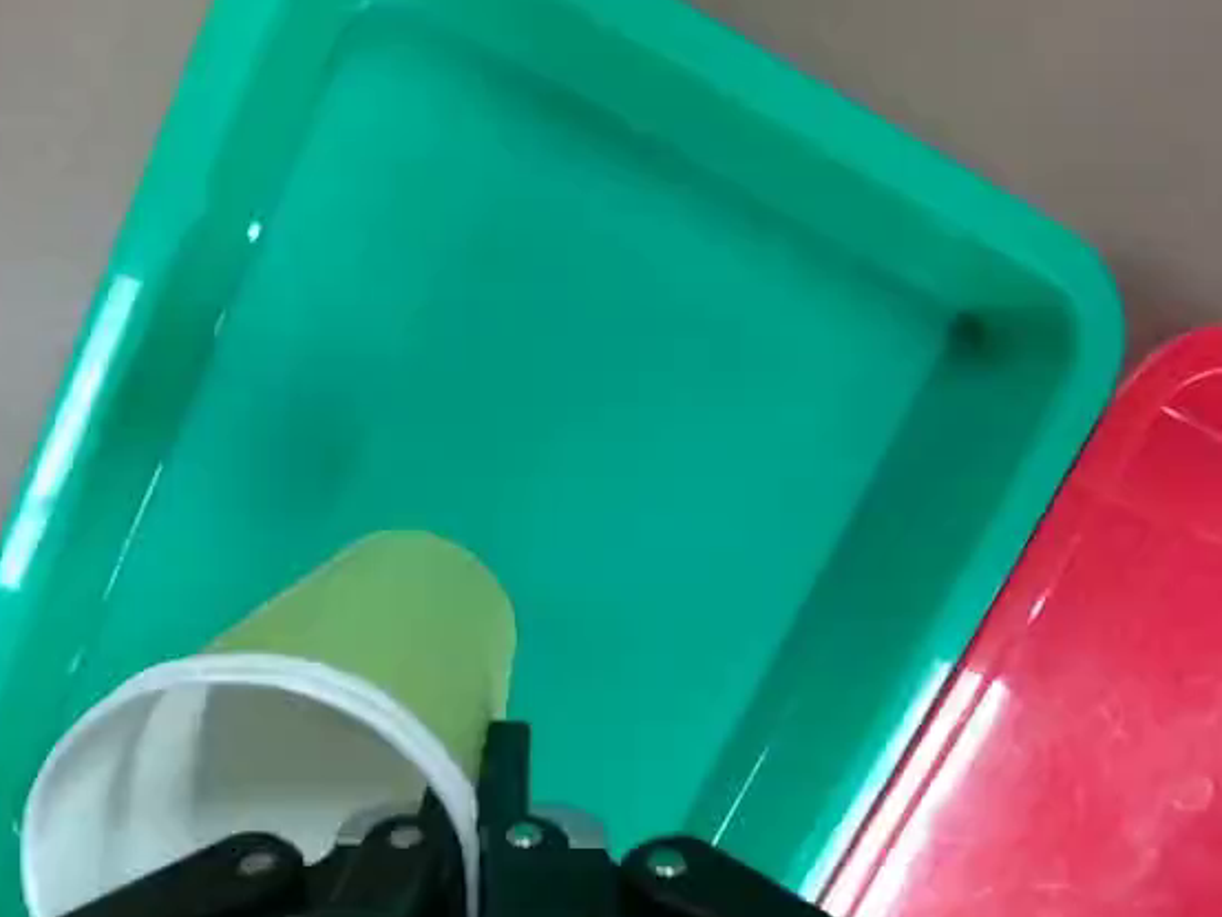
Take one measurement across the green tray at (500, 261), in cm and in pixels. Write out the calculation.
Actual size ≈ 25.3 cm
Opposite edges: (69, 378), (913, 718)
Size in pixels = √((913 − 69)² + (718 − 378)²) = 910 px
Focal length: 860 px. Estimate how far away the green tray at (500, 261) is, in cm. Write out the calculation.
Depth = focal length × actual size / size in pixels = 860 × 25.3 / 910 = 23.9 cm
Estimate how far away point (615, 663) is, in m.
0.28
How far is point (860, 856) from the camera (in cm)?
27.7
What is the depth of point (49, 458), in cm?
22.1
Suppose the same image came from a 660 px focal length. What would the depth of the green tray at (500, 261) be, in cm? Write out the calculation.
Depth = focal length × actual size / size in pixels = 660 × 25.3 / 910 = 18.3 cm
